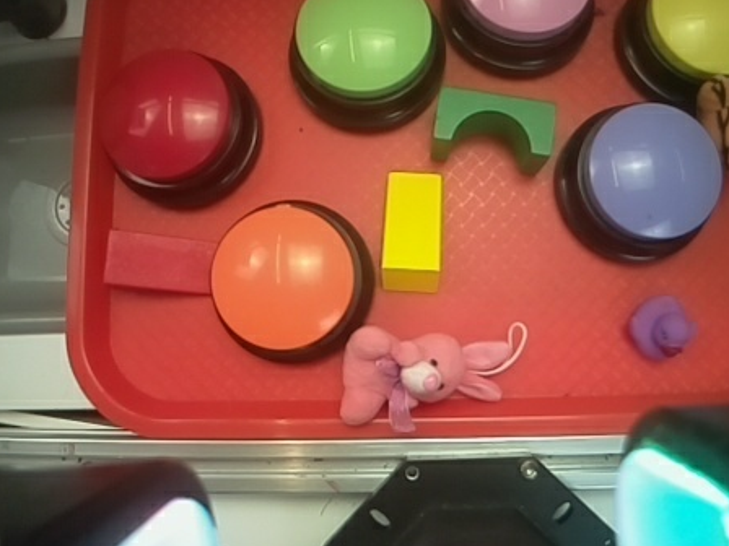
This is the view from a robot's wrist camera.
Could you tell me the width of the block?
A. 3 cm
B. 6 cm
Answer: A. 3 cm
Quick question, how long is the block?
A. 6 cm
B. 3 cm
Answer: A. 6 cm
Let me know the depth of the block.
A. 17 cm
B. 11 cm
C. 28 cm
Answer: C. 28 cm
